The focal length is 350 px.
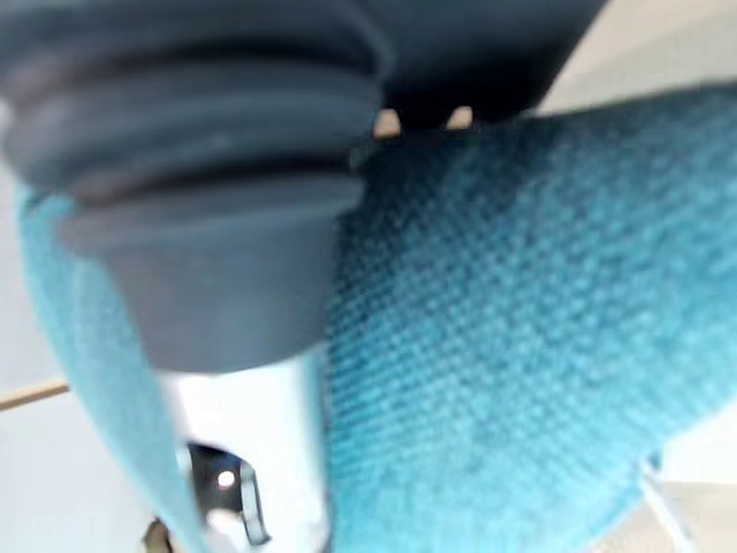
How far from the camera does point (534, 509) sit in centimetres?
7.8

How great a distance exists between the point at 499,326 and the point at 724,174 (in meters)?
0.054

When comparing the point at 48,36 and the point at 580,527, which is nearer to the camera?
the point at 48,36

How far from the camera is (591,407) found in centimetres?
6.6

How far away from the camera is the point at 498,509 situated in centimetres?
7.9

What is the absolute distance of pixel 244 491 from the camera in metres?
0.074

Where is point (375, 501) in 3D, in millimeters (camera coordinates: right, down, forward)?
(5, 55, 89)

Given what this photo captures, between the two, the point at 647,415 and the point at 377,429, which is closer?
the point at 647,415

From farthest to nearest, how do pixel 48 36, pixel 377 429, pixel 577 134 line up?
1. pixel 377 429
2. pixel 577 134
3. pixel 48 36

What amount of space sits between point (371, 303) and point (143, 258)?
0.153ft

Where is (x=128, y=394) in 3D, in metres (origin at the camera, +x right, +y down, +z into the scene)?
(-0.067, 0.031, 0.102)

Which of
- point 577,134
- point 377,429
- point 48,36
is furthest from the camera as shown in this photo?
point 377,429

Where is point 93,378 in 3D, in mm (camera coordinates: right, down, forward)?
(-83, 28, 109)

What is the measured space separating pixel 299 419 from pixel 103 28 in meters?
0.072

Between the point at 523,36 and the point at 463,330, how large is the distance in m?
0.055

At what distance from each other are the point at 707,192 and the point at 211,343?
0.099 meters

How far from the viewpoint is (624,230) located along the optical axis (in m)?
0.067

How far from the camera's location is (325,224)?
6.1cm

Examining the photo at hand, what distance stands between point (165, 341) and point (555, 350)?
73mm

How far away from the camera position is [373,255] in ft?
0.264

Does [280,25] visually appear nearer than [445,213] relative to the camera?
Yes

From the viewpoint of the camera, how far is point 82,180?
0.055 m

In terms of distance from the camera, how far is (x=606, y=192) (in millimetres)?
69
